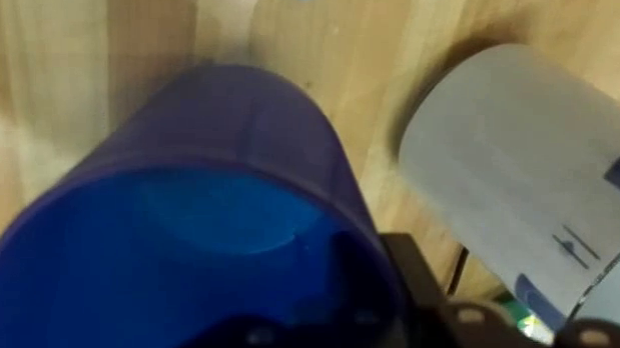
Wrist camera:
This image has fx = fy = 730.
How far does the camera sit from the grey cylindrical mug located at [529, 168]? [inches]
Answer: ~9.5 inches.
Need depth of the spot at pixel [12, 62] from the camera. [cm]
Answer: ~17.9 centimeters.
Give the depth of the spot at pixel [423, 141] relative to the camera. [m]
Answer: ~0.271 meters.
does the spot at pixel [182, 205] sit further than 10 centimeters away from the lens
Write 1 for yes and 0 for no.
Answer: 1
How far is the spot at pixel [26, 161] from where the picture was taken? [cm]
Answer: ~19.9 centimeters.
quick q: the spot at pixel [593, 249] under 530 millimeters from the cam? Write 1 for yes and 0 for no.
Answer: 1
